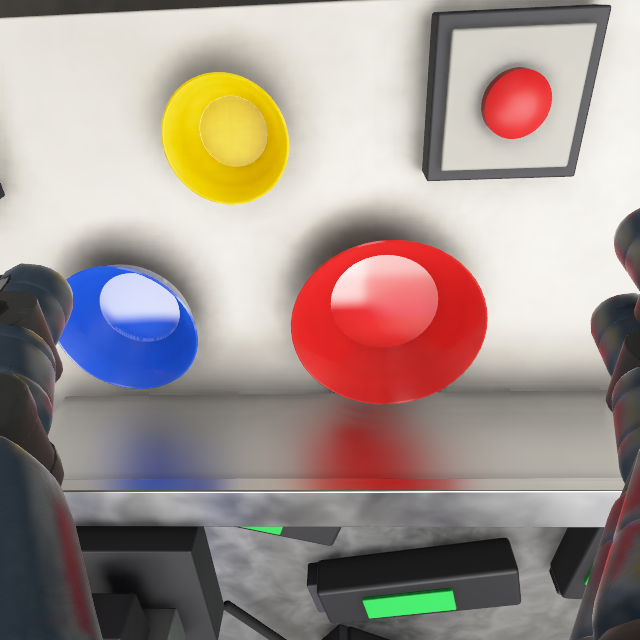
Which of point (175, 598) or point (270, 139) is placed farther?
point (175, 598)

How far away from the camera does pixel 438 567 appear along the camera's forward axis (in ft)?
2.163

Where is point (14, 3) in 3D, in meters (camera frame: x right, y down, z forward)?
(-0.605, -0.627, 1.015)

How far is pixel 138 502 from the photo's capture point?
0.461m

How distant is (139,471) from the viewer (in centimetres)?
49.9

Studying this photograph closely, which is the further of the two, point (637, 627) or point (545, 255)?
point (545, 255)

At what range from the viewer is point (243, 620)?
74.5 cm

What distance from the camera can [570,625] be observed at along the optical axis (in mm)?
782

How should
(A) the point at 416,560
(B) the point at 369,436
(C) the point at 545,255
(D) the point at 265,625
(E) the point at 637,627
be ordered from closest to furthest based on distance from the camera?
(E) the point at 637,627, (C) the point at 545,255, (B) the point at 369,436, (A) the point at 416,560, (D) the point at 265,625

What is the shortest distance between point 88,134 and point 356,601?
63.3cm

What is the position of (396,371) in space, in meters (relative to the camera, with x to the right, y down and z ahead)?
(0.080, 0.054, 0.534)

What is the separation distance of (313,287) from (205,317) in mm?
133

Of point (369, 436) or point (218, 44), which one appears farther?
point (369, 436)

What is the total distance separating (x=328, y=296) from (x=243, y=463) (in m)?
0.184

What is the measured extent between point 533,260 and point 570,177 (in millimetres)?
81

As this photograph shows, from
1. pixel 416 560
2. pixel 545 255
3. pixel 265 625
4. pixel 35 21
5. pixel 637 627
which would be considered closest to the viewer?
pixel 637 627

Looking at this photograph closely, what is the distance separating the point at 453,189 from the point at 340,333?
0.180m

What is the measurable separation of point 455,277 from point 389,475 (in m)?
0.195

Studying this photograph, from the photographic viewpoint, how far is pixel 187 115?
1.355ft

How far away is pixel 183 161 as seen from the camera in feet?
1.380

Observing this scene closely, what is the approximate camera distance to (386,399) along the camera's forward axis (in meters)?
0.521

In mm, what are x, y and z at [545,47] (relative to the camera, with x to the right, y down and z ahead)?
(160, -194, 364)

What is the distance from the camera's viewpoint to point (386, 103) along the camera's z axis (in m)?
0.421
